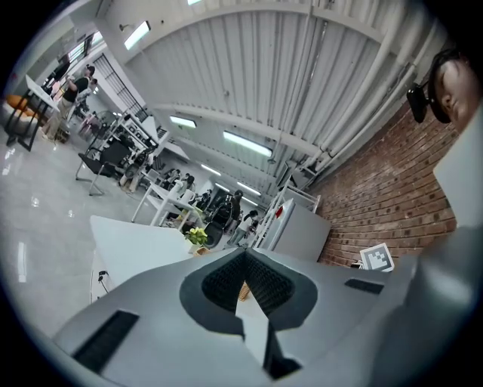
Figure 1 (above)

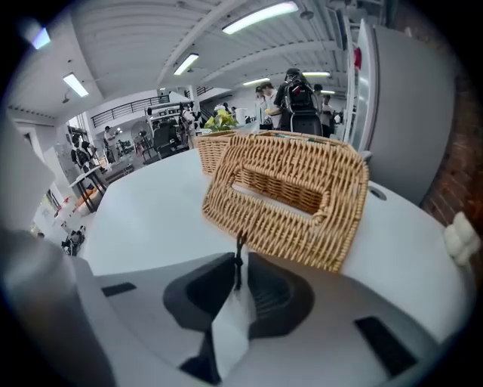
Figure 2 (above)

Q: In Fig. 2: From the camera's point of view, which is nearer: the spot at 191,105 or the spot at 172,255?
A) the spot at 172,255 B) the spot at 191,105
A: A)
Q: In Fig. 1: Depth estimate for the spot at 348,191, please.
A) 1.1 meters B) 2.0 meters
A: A)
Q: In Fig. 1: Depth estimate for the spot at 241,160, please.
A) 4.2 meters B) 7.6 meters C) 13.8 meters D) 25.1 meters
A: A)
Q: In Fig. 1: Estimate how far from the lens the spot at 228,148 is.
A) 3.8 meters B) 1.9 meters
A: A)
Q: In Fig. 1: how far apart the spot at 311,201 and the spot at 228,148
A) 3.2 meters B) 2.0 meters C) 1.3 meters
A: A)
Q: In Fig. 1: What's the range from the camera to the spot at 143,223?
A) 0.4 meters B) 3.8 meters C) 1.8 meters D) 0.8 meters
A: C)
